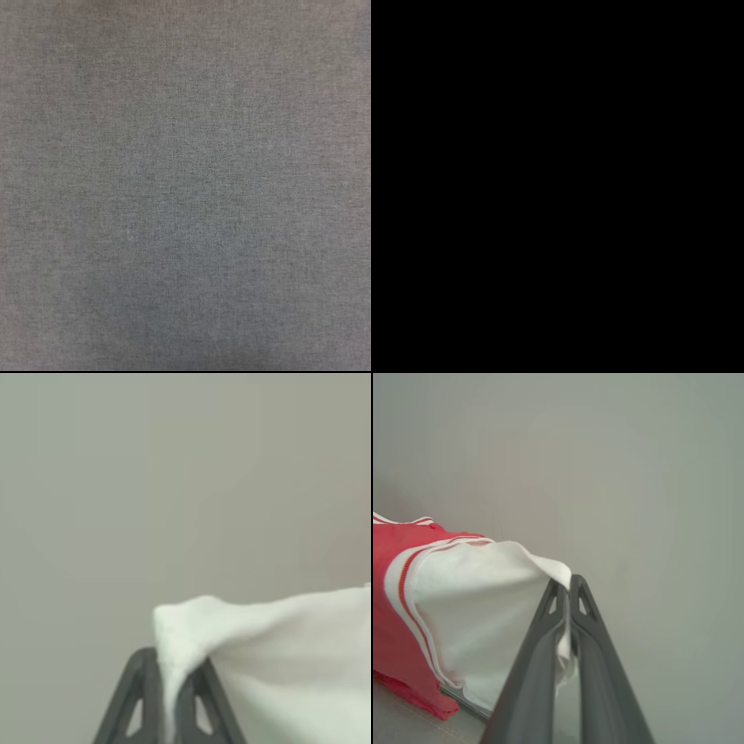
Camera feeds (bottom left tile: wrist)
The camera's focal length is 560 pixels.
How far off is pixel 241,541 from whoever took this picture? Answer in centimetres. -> Roughly 31.6 centimetres.
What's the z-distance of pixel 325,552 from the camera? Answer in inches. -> The camera is 12.8 inches from pixel 325,552.
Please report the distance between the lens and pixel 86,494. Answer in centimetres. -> About 29.6 centimetres from the camera.
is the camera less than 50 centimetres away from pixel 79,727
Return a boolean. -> true
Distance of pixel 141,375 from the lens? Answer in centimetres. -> About 28.4 centimetres from the camera.
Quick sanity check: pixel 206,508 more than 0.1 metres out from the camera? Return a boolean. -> true
